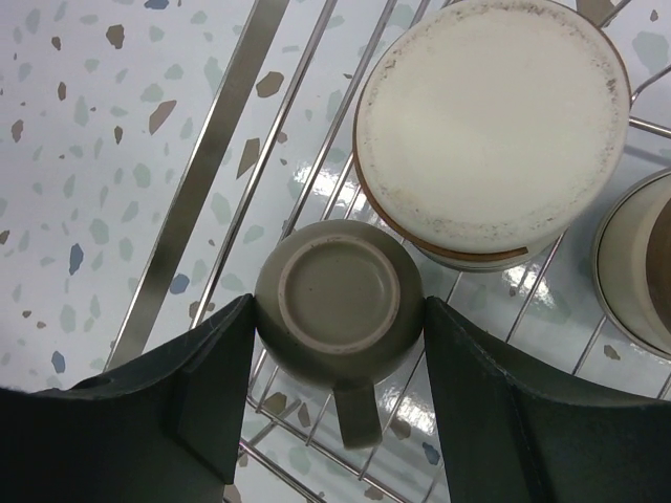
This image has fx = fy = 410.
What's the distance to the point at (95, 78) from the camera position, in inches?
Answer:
11.4
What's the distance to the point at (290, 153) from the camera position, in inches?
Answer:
9.4
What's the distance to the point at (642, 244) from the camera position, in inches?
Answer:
4.8
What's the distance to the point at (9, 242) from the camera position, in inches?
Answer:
12.0
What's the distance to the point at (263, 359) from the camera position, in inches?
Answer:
9.3
